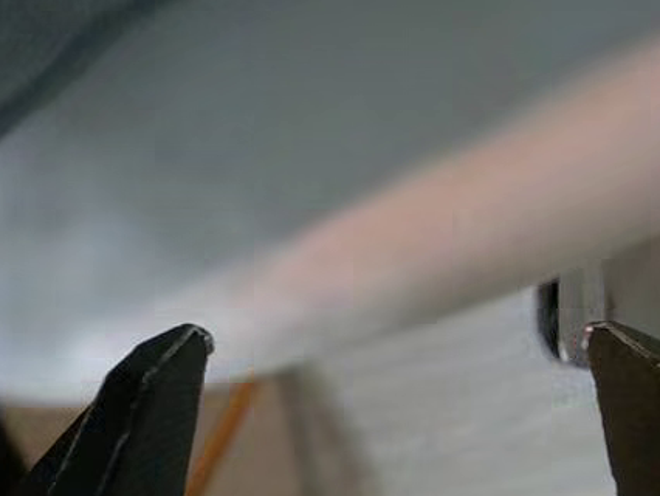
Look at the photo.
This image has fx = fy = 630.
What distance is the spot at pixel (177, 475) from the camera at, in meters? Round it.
It's about 0.09 m away.

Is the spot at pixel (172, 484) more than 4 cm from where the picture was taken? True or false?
true

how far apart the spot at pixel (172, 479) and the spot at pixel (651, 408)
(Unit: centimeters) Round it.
About 7 cm, straight-line.

